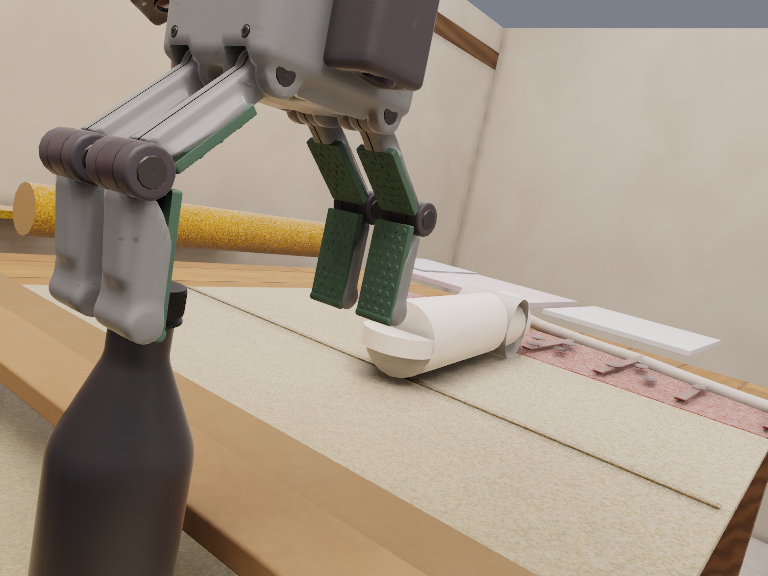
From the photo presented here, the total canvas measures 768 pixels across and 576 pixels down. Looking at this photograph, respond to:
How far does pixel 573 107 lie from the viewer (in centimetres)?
282.4

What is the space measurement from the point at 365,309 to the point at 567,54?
114.21 inches

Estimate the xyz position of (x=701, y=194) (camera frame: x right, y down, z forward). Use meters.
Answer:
(1.277, -0.376, 2.504)

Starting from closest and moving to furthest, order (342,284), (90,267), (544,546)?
(90,267), (342,284), (544,546)

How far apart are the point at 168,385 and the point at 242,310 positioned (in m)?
0.796

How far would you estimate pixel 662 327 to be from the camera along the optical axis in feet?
6.318

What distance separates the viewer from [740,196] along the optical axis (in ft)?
7.942

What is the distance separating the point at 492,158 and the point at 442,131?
352mm

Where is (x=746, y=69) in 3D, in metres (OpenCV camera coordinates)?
(1.405, -0.847, 2.412)

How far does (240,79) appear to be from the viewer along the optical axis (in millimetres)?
192

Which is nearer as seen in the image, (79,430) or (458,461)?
(79,430)

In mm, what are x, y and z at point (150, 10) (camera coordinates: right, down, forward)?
(-95, -113, 254)

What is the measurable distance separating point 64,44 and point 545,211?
2.076 m

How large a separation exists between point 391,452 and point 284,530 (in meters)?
0.286

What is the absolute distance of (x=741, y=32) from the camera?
2.423 metres

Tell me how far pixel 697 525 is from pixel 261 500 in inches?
17.11

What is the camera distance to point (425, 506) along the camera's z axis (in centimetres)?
49.9

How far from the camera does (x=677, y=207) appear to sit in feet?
8.390

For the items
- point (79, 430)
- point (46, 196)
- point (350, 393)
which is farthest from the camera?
point (46, 196)

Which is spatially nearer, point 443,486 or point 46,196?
point 443,486

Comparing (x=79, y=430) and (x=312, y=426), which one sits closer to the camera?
(x=79, y=430)

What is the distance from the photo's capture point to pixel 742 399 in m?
1.126

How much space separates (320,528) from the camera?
322mm
